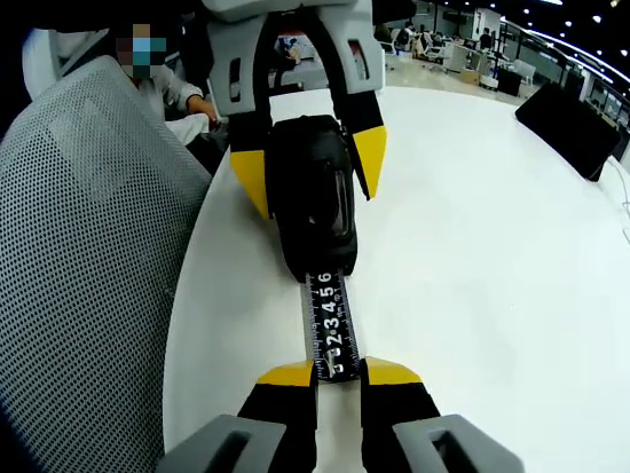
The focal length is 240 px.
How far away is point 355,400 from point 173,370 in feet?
0.381

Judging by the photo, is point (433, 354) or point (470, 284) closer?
point (433, 354)

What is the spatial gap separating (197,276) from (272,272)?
0.198 ft

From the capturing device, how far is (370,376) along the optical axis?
3.34 inches

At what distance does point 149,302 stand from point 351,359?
153mm

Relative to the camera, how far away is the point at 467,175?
0.708 feet

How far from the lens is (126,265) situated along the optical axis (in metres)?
0.144

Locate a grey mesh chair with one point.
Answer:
(81,263)

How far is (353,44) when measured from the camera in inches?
3.98

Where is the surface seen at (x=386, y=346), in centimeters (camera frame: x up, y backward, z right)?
(-6.3, -12.4, 4.0)

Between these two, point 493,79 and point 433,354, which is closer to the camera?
point 433,354

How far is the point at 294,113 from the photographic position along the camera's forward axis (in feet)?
1.135

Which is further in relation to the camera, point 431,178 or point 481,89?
point 481,89

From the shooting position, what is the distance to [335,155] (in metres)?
0.121

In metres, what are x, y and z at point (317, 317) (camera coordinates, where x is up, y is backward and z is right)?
(-0.046, -0.132, 0.001)

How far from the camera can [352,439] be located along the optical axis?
9.2cm

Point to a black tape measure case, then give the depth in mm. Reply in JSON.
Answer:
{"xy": [315, 196], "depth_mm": 122}

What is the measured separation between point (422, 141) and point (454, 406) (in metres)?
0.277

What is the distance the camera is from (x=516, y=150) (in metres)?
0.254
